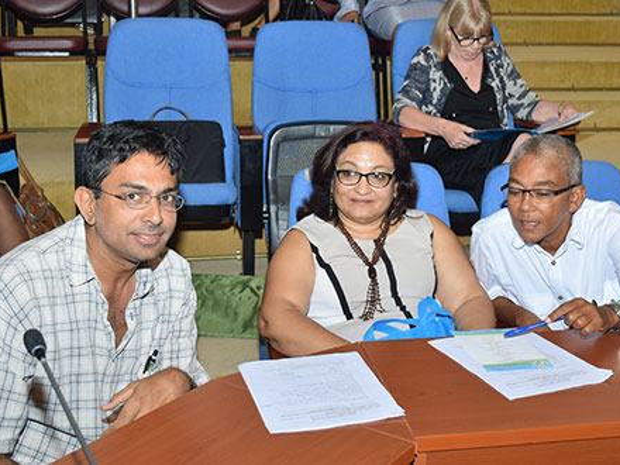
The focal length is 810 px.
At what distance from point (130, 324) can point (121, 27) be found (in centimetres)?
237

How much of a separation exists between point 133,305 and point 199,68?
2.28 meters

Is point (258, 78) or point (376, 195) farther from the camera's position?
point (258, 78)

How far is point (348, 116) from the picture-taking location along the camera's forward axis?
12.7ft

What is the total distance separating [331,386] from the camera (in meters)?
1.48

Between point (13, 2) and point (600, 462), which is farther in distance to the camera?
point (13, 2)

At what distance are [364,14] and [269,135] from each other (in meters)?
1.79

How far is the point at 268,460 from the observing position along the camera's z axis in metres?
1.24

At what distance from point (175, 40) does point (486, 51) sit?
1424 mm

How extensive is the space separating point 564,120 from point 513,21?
2.60m

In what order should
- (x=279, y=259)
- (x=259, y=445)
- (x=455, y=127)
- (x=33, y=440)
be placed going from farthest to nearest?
(x=455, y=127) > (x=279, y=259) > (x=33, y=440) > (x=259, y=445)

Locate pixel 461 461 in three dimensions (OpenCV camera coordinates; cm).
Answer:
(25, 38, 135)

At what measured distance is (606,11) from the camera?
19.3ft

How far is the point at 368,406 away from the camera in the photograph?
141 cm

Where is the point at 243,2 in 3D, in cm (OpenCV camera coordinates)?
(-42, -144, 510)

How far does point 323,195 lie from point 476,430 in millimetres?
1011

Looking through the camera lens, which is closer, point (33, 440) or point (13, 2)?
point (33, 440)

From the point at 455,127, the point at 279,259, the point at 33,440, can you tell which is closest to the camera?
the point at 33,440

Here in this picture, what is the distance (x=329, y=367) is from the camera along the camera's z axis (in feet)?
5.14

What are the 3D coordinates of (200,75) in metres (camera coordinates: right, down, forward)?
(-0.51, -0.73, 3.79)

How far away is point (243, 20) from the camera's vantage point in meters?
5.35

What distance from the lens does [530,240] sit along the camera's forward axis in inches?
87.7

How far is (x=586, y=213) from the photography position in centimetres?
228
